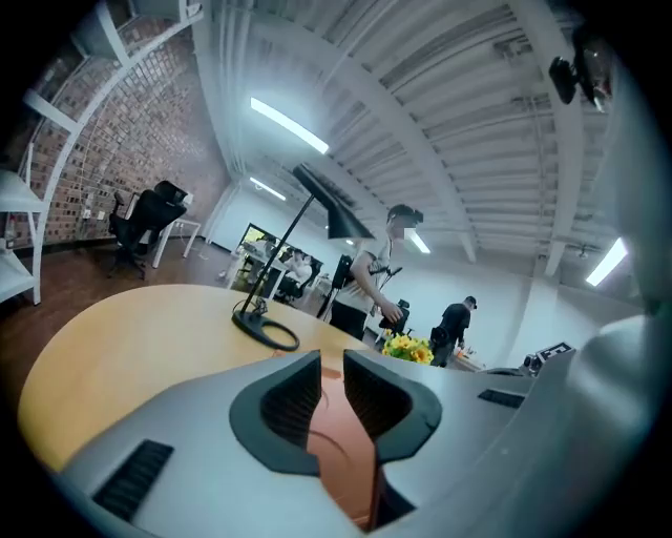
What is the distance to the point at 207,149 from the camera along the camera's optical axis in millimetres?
2215

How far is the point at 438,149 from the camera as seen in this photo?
4.936 ft

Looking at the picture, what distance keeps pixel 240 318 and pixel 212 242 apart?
5.18 meters

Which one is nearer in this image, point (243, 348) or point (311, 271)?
point (243, 348)

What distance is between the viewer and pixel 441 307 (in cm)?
305.3

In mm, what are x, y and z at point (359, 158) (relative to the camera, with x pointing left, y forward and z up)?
(-412, 2320, 1806)

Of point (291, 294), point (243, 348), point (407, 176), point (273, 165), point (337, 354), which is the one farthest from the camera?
point (273, 165)

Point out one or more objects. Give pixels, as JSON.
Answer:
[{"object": "reddish-brown lid", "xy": [340, 452]}]

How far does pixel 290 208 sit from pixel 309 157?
250.6 centimetres

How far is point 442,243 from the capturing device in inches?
135.47

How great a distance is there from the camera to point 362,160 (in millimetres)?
2337

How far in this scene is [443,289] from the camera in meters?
3.17

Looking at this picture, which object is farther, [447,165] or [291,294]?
[291,294]

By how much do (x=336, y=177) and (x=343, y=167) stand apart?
0.24 metres

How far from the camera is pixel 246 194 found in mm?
4356

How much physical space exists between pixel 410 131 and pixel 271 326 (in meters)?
2.16

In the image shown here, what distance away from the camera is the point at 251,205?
14.502 ft

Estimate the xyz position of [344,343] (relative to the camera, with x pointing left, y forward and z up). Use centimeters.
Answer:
(-4.4, 65.5, -33.6)
